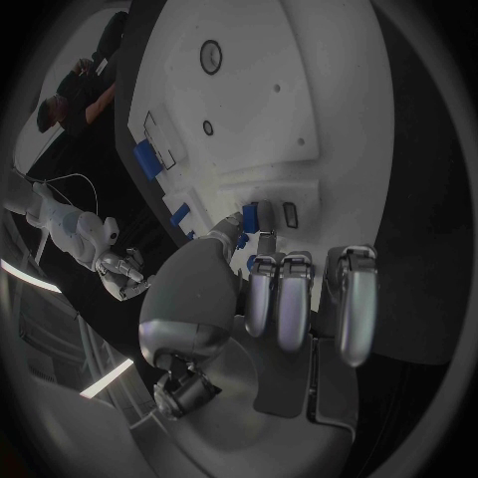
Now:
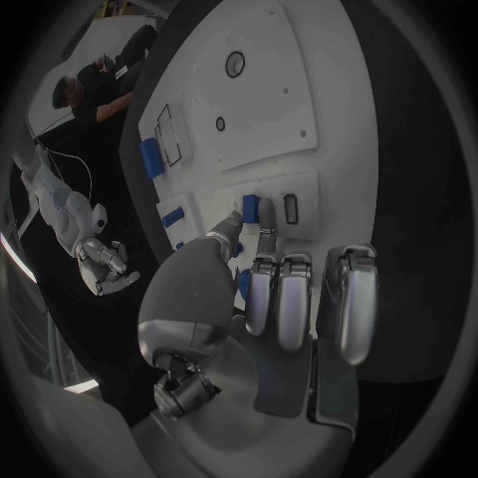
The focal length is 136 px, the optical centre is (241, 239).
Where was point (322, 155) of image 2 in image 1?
[324, 163]
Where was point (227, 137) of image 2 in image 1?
[217, 140]
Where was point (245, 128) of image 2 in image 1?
[235, 134]
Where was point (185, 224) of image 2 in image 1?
[193, 217]
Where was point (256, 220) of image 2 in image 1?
[256, 225]
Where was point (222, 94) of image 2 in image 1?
[203, 94]
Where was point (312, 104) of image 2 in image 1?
[311, 104]
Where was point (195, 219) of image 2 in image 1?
[201, 213]
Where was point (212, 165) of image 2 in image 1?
[208, 166]
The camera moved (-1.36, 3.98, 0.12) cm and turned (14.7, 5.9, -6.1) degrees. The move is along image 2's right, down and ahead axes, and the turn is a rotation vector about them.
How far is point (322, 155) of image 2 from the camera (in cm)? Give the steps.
Same point in image 1: (324, 163)
Lens distortion: too large to triangulate
Depth ~ 9.1 cm
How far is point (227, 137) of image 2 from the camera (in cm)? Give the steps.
Same point in image 1: (217, 140)
Lens distortion: too large to triangulate
Depth ~ 12.4 cm
